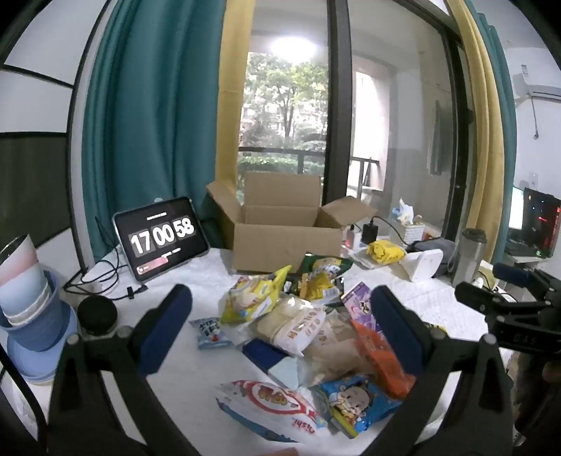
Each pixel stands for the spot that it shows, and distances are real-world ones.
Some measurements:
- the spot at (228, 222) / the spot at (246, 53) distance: 21.3in
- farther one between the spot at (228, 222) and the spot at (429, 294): the spot at (228, 222)
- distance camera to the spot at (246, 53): 18.6in
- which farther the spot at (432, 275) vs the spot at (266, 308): the spot at (432, 275)
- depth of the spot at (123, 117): 16.3in
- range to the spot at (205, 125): 19.7in
